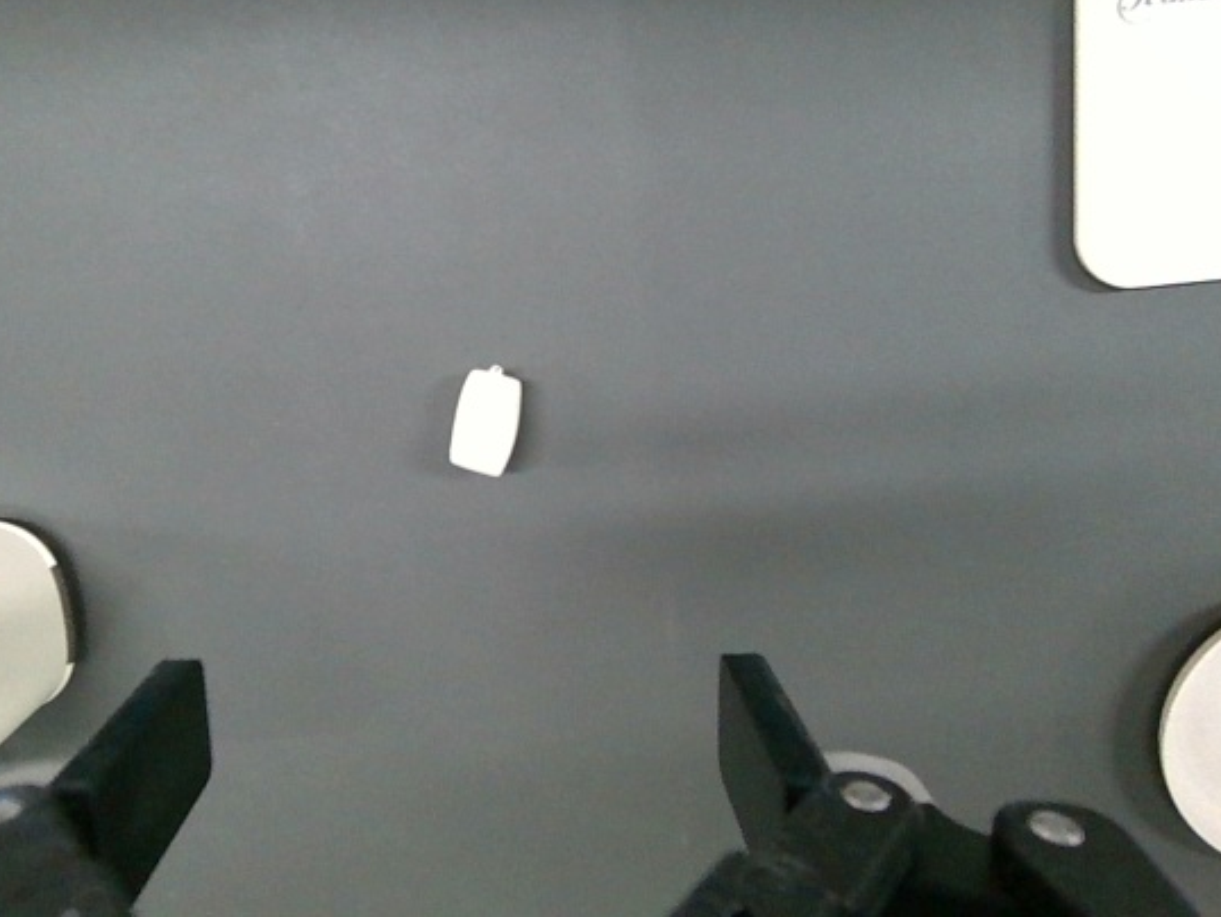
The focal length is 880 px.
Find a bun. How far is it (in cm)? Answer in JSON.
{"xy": [489, 423], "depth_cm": 55.9}
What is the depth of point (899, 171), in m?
0.54
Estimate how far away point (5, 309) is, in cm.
56.3
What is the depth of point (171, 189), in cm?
54.7
